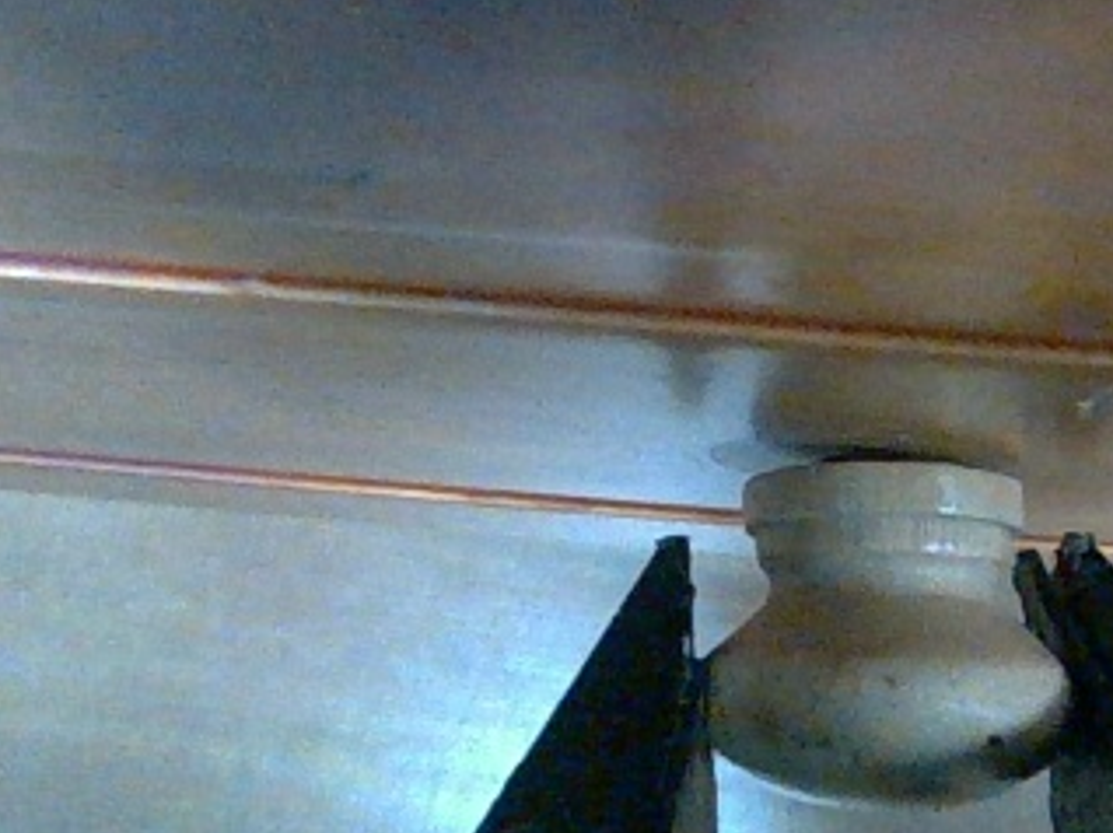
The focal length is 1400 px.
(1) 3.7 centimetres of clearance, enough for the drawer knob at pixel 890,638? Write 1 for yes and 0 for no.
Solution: 1
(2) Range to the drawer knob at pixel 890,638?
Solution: 8.2 centimetres
